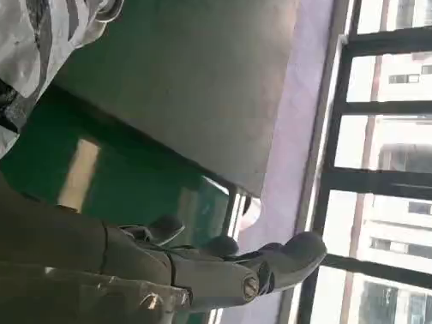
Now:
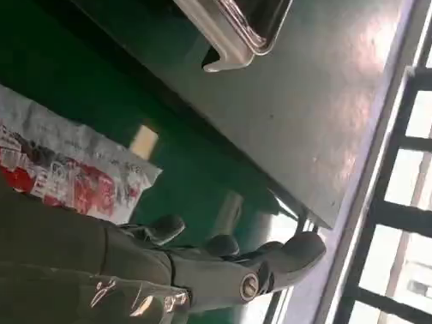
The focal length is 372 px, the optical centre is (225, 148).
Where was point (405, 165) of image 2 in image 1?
[350, 130]
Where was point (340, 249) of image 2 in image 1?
[299, 220]
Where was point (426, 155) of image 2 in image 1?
[370, 118]
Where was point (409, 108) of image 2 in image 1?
[346, 75]
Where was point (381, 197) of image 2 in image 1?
[331, 164]
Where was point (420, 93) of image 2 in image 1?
[355, 59]
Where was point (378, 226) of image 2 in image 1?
[332, 192]
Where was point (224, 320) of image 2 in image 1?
hidden
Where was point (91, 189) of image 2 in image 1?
out of view
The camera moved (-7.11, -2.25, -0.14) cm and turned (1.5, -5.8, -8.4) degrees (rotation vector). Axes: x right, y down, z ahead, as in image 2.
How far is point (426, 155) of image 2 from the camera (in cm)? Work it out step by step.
Match in image 1: (370, 118)
Lens distortion: small
Without the rotation = (370, 118) rotated by (-1.5, 5.8, 8.4) degrees = (417, 152)
Parallax in x = 417 - 426 = -9 px, too small to triangulate
Estimated depth ~ 253.1 cm
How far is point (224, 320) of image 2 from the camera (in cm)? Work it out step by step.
Match in image 1: hidden, so can't triangulate
Estimated depth ~ 49.9 cm
